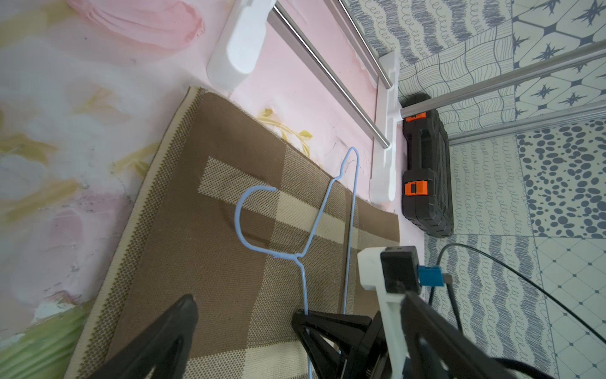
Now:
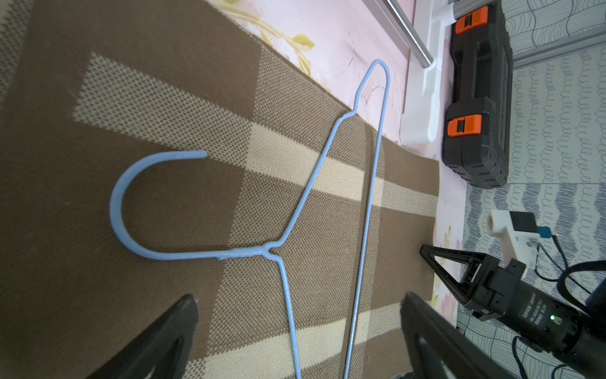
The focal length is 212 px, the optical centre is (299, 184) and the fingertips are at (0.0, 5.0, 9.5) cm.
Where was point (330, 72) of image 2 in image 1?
[321, 152]
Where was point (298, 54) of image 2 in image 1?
[302, 143]
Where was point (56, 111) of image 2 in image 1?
[191, 188]
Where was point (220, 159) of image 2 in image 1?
[263, 214]
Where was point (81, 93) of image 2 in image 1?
[202, 177]
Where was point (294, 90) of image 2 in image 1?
[303, 169]
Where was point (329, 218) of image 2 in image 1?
[323, 255]
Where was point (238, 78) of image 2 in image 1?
[273, 165]
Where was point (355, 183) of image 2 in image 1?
[340, 230]
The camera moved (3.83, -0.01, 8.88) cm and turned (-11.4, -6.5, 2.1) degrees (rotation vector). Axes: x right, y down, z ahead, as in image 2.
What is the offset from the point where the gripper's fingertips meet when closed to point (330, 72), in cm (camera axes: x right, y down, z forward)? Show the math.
In image 1: (321, 152)
Lens distortion: small, but non-square pixels can throw off triangulation
Depth ≈ 24.2 cm
Right of the camera ≈ 3.6 cm
Down from the camera ≈ -12.0 cm
From the fingertips = (right, down, depth) − fingertips = (3.6, -12.0, 24.2) − (0.0, 5.0, 9.5) = (3.6, -17.0, 14.7) cm
Between the fingers? no
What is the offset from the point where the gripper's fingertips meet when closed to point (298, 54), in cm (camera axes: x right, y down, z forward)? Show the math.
In image 1: (302, 143)
Lens distortion: small, but non-square pixels can throw off triangulation
Depth ≈ 21.3 cm
Right of the camera ≈ -0.1 cm
Down from the camera ≈ -12.2 cm
From the fingertips = (right, down, depth) − fingertips = (-0.1, -12.2, 21.3) − (0.0, 5.0, 9.5) = (-0.1, -17.2, 11.8) cm
Between the fingers? no
